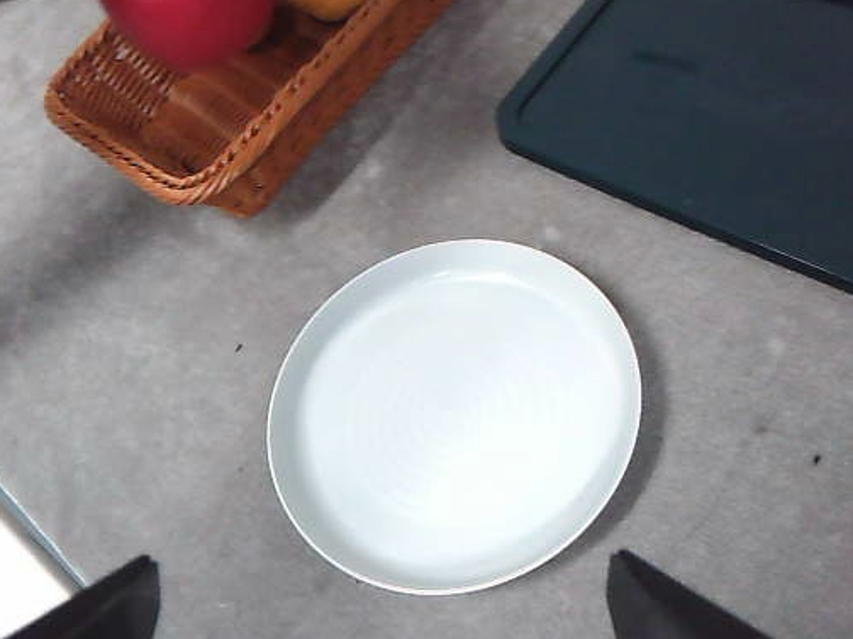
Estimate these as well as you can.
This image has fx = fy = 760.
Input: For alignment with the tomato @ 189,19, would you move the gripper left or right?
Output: left
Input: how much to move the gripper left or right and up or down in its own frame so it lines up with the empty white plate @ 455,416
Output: right by 3.6 cm, down by 7.6 cm
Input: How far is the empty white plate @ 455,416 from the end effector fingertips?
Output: 26.2 cm
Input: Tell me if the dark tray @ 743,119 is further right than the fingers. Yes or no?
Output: yes
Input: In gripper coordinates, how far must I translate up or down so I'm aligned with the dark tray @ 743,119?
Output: up by 6.1 cm
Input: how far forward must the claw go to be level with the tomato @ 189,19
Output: 25.2 cm
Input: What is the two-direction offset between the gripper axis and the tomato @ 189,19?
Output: left by 8.1 cm, up by 10.2 cm
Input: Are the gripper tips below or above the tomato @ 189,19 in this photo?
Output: below
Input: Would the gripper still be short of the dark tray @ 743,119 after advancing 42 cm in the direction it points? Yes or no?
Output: no
